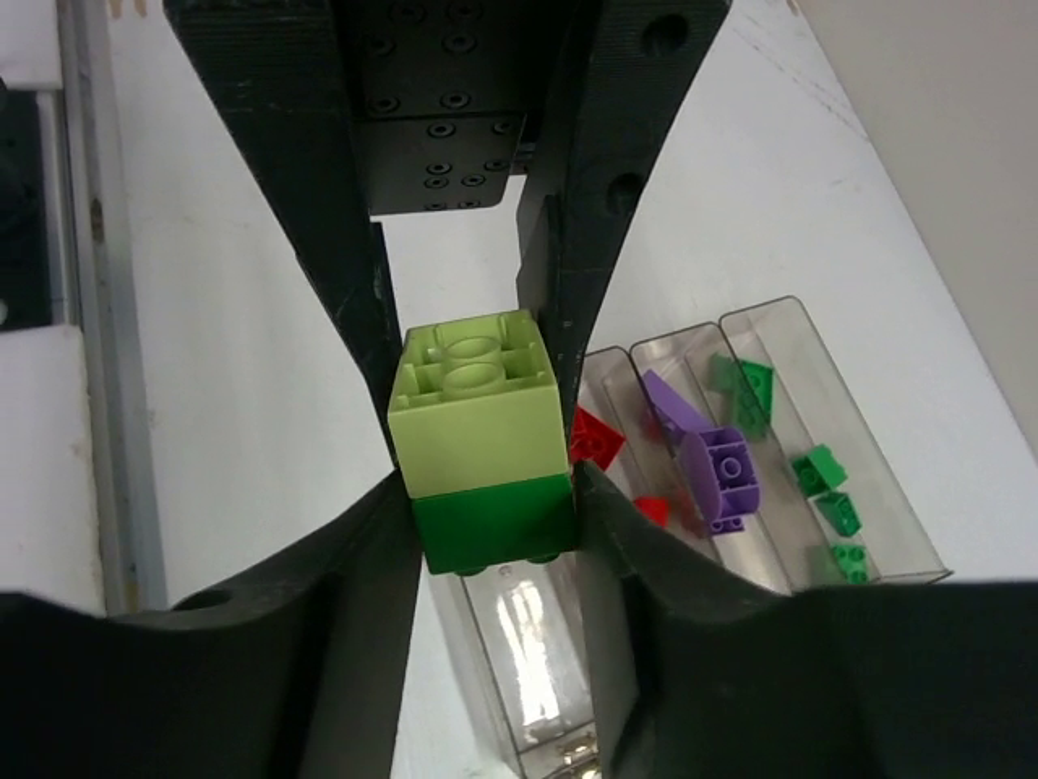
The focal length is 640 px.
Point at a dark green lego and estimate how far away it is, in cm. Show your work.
Pixel: (819, 474)
Opposite edges: (799, 483), (836, 460)
Size in the image = sqrt((836 - 799)**2 + (483 - 460)**2) = 44 px
True size ~ 3.2 cm
Distance from the camera = focal length * true size / size in the image = 640 * 3.2 / 44 = 46.5 cm
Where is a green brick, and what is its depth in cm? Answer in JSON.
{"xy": [521, 520], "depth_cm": 13.1}
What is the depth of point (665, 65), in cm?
10.9
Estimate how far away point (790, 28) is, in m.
0.701
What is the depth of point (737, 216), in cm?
58.9
